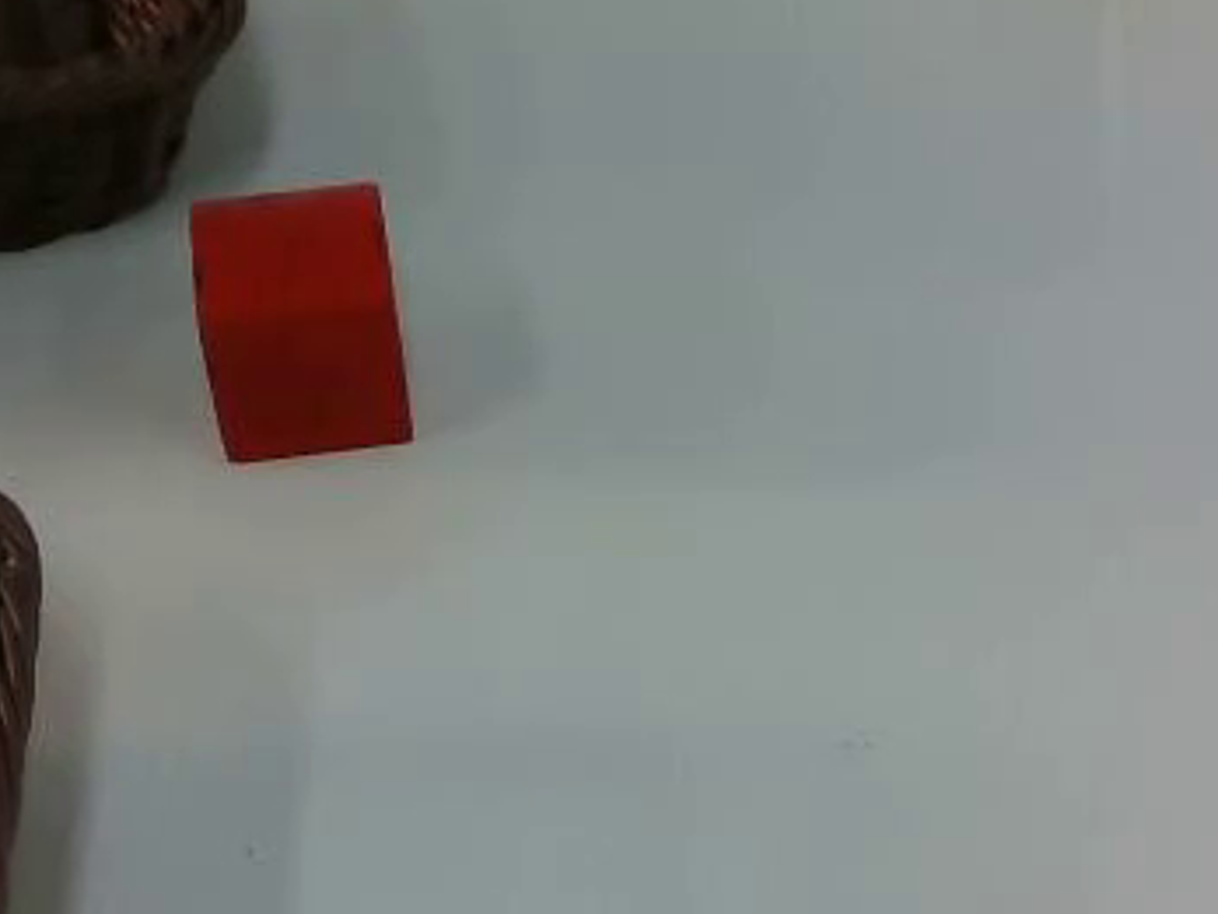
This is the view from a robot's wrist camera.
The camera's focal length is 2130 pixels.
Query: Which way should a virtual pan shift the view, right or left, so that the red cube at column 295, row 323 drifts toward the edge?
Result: right
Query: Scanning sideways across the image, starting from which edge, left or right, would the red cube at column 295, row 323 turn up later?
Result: right
